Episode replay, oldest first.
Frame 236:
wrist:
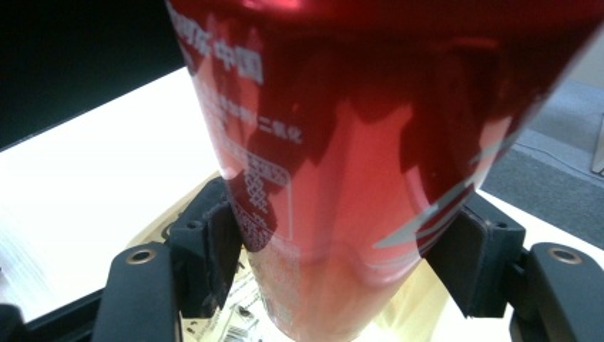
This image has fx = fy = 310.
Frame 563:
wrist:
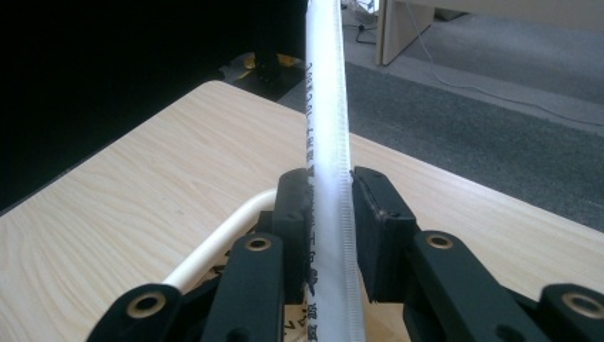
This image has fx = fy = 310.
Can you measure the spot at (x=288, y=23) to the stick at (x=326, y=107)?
About 1.434 m
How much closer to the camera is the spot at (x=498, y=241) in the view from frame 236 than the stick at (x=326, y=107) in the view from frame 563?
0.041 m
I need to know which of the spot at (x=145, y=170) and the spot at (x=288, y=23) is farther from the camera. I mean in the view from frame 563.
The spot at (x=288, y=23)
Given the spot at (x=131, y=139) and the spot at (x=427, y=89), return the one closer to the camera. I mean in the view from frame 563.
The spot at (x=131, y=139)
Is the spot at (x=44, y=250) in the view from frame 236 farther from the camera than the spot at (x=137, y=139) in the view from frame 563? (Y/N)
N
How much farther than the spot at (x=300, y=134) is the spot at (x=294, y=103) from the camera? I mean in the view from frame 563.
About 1.050 m
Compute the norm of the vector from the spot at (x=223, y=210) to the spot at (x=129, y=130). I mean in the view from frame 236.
About 0.418 m
